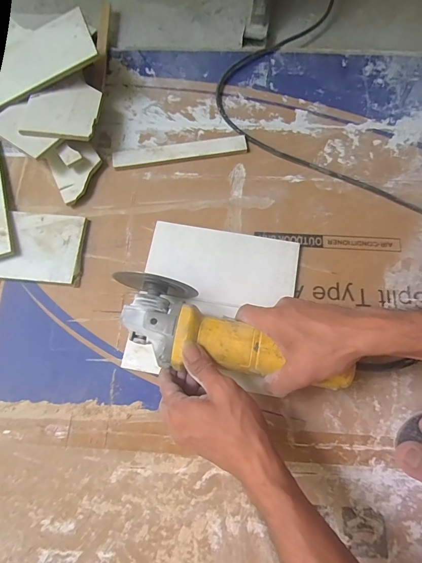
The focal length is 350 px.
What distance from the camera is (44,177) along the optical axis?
0.516 metres

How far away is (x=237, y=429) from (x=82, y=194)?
0.383 metres

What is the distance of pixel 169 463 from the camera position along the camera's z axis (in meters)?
0.411

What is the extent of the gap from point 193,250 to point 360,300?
23.2cm

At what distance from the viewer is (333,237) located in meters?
0.490

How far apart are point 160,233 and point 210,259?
8.0 centimetres

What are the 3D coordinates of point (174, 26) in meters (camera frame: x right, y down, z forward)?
(-0.065, -0.455, 0.626)

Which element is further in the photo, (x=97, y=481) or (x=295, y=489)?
(x=97, y=481)

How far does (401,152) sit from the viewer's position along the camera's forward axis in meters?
0.524

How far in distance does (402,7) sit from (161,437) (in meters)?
0.810

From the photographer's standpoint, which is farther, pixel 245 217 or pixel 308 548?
pixel 245 217

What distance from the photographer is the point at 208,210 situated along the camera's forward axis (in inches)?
19.85

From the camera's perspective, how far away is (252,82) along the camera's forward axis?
1.837 feet

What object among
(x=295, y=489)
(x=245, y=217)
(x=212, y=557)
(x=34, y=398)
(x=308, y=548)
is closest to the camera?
(x=308, y=548)

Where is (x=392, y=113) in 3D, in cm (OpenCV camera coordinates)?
(28.2, -26.1, 54.4)

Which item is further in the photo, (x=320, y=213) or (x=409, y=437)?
(x=320, y=213)

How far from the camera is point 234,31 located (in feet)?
1.993

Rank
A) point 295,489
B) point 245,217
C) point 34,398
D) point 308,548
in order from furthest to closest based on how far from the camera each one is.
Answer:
point 245,217, point 34,398, point 295,489, point 308,548

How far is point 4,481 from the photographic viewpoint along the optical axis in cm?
40.4

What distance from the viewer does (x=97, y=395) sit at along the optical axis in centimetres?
43.1

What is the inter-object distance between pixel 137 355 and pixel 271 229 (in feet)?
0.821

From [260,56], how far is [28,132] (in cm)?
38.0

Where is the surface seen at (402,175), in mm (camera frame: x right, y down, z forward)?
(281, -156, 515)
